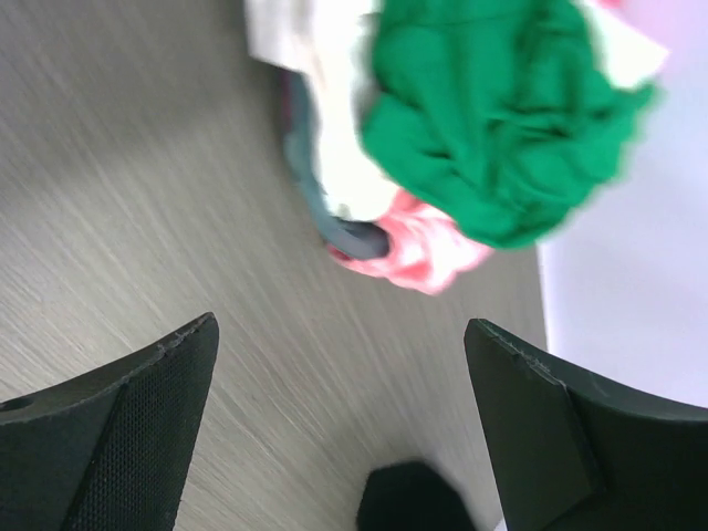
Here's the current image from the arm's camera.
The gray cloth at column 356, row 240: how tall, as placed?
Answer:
approximately 8.6 cm
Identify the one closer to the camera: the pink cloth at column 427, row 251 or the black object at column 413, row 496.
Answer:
the pink cloth
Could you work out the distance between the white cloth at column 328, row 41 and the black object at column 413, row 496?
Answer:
approximately 63.2 cm
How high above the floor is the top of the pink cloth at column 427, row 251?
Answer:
approximately 9.9 cm
